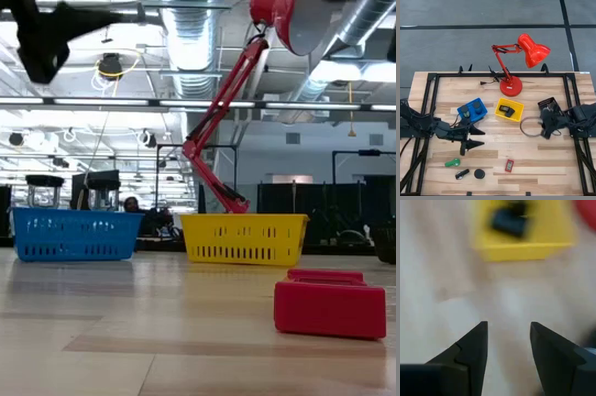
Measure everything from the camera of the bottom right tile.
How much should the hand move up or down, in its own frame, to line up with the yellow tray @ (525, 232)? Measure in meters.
0.056 up
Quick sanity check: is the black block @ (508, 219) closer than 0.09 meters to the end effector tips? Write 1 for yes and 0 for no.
0
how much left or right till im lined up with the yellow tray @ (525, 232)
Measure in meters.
0.037 to the right
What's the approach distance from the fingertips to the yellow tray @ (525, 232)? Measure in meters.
0.178
